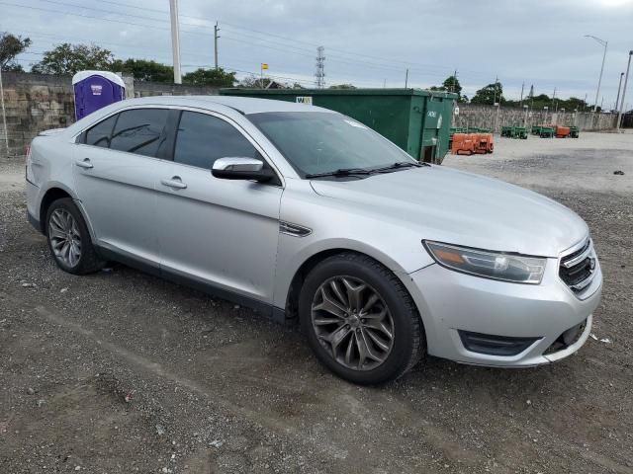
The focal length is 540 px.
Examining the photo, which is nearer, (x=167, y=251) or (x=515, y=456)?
(x=515, y=456)

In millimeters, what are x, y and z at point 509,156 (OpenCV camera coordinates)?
(7450, -3106, 20688)

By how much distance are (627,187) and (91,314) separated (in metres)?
11.8

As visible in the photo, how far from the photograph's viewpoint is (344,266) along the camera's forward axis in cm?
303

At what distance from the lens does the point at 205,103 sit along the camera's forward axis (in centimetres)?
400

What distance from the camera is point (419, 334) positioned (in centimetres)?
290

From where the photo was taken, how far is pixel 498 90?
7606 cm

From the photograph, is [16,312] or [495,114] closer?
[16,312]

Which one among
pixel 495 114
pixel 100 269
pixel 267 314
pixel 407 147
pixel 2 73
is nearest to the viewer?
pixel 267 314

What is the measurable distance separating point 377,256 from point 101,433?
5.53 feet

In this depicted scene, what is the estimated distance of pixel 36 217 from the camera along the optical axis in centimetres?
504

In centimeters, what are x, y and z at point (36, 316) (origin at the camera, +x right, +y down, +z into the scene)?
(-210, 60, 402)

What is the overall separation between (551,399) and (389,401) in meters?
0.97

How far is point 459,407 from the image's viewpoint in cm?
305

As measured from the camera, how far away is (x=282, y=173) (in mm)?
3385

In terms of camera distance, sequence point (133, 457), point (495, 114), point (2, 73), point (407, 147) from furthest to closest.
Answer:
point (495, 114)
point (2, 73)
point (407, 147)
point (133, 457)

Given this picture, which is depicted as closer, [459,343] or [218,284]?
[459,343]

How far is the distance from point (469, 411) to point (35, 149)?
4.36 metres

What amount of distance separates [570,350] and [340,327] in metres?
1.29

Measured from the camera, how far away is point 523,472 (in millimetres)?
2541

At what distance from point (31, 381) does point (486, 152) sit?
2084cm

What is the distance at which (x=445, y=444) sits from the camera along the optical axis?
2.72m

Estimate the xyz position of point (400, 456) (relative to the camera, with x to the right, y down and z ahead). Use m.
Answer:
(0.41, 1.08, 2.62)
